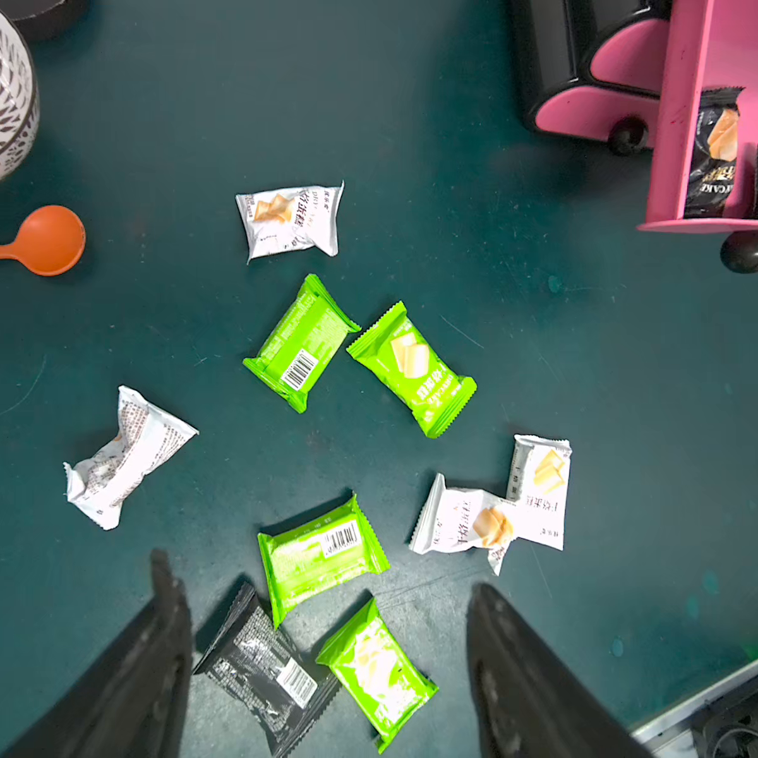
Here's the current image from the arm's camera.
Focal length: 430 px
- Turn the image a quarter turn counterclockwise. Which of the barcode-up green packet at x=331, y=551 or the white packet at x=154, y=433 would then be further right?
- the barcode-up green packet
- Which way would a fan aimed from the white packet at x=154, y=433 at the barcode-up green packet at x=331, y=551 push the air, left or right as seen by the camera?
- right
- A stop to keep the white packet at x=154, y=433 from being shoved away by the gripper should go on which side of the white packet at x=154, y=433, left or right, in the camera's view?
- left
